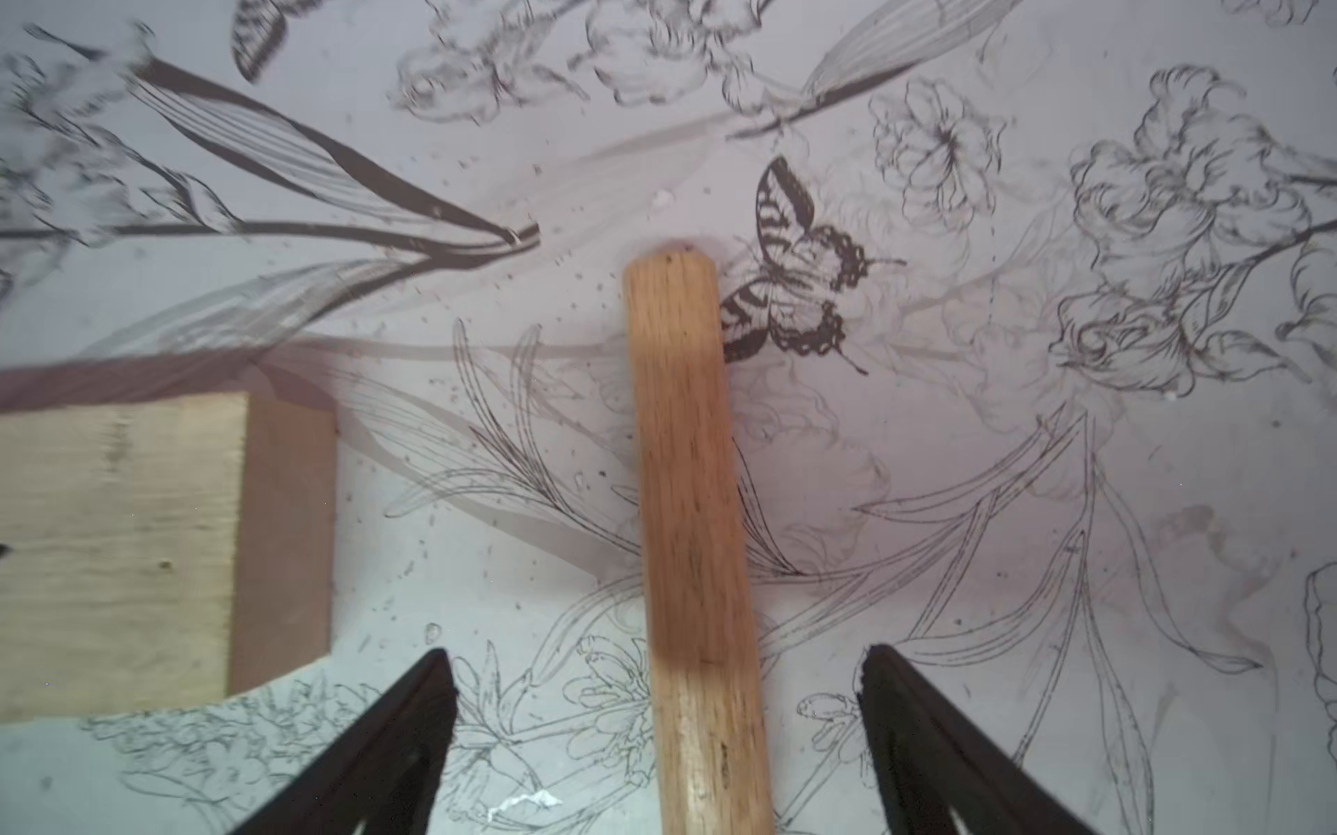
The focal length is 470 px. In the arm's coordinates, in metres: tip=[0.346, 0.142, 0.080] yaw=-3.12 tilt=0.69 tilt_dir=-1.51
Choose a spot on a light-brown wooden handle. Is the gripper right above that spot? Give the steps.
Light-brown wooden handle: at (698, 598)
Where the gripper would land: (664, 627)
Gap right in the picture ≈ 0.011 m
Gap up in the picture ≈ 0.009 m
Picture right, in the arm's axes = (cos(yaw), sin(yaw)) = (cos(-3.12), sin(-3.12)) = (-1.000, -0.022)
Picture up, in the arm's axes = (-sin(yaw), cos(yaw)) = (0.022, -1.000)
Move = gap right * picture right + gap up * picture up = 0.011 * (-1.000, -0.022) + 0.009 * (0.022, -1.000) = (-0.011, -0.009) m
New position = tip + move = (0.346, 0.142) + (-0.011, -0.009) = (0.335, 0.133) m
Length of the move = sqrt((-0.011)^2 + (-0.009)^2) = 0.014 m
Lined up (within 0.02 m)? 0.014 < 0.02, so yes
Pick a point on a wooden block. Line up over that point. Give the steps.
Wooden block: at (169, 506)
Where the gripper would land: (664, 627)
Gap right in the picture ≈ -0.138 m
Gap up in the picture ≈ 0.033 m
Picture right, in the arm's axes = (cos(yaw), sin(yaw)) = (cos(-3.12), sin(-3.12)) = (-1.000, -0.022)
Picture up, in the arm's axes = (-sin(yaw), cos(yaw)) = (0.022, -1.000)
Move = gap right * picture right + gap up * picture up = -0.138 * (-1.000, -0.022) + 0.033 * (0.022, -1.000) = (0.139, -0.030) m
New position = tip + move = (0.346, 0.142) + (0.139, -0.030) = (0.485, 0.112) m
Length of the move = sqrt(0.139^2 + (-0.030)^2) = 0.142 m
Lined up already (within 0.02 m)? 0.142 >= 0.02, so no
